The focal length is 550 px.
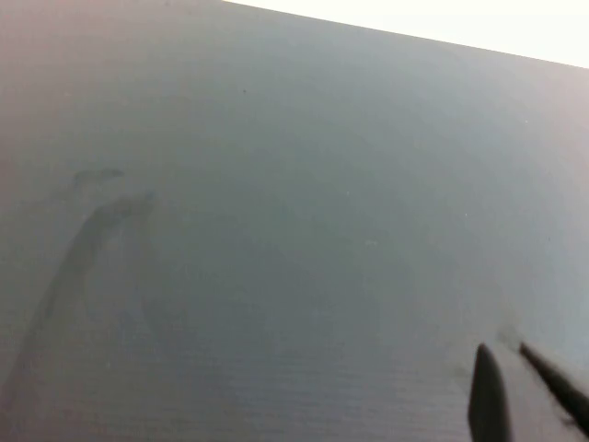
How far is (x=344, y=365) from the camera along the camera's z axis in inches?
8.48

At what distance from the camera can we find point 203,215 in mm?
261

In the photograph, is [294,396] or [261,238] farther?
[261,238]

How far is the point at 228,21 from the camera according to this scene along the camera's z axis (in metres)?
0.426

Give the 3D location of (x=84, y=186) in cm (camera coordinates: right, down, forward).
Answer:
(-9.4, -1.9, 25.9)

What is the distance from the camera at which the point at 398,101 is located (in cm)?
38.5

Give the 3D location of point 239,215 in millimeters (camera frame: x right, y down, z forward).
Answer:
(-23, -6, 266)

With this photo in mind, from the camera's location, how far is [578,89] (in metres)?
0.461

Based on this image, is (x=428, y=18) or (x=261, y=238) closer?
(x=261, y=238)

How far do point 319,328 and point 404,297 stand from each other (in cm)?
4.6

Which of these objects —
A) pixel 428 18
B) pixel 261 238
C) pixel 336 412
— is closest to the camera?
pixel 336 412

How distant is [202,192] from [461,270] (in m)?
0.131

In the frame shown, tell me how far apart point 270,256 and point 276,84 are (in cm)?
16.0

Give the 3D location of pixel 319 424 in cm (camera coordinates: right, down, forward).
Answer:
(1.1, 6.9, 19.5)

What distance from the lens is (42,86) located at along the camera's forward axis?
31.1 centimetres

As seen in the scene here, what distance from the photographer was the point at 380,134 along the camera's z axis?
0.348 meters

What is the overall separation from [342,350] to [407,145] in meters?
0.167

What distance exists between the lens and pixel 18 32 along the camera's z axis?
13.73 inches

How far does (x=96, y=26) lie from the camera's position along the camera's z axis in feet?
1.232

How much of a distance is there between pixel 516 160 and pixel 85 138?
0.260 metres

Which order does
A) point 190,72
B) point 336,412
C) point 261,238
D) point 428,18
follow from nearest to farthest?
point 336,412, point 261,238, point 190,72, point 428,18

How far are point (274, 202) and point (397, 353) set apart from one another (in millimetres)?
97
